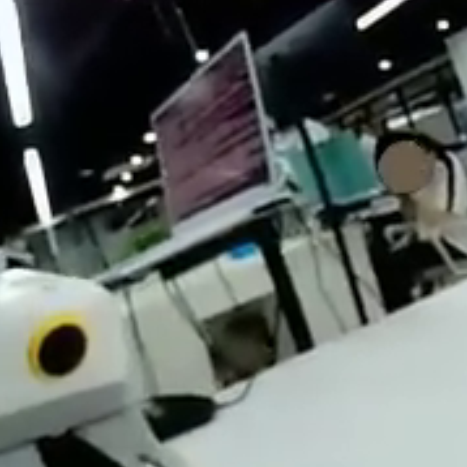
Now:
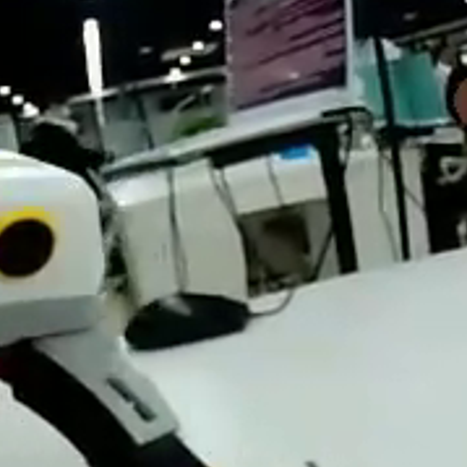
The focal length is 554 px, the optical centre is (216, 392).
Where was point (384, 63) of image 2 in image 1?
[311, 147]
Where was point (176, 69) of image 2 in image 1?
[118, 186]
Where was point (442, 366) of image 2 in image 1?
[388, 414]
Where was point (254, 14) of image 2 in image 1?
[178, 127]
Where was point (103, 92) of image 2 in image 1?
[52, 220]
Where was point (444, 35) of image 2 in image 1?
[367, 105]
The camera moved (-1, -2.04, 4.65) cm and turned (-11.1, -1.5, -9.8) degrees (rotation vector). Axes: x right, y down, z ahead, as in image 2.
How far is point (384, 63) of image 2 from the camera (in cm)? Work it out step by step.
In image 1: (311, 147)
Lens distortion: too large to triangulate
Depth ≈ 158.7 cm
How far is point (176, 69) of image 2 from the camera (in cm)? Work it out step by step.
In image 1: (118, 186)
Lens distortion: too large to triangulate
Depth ≈ 479.6 cm
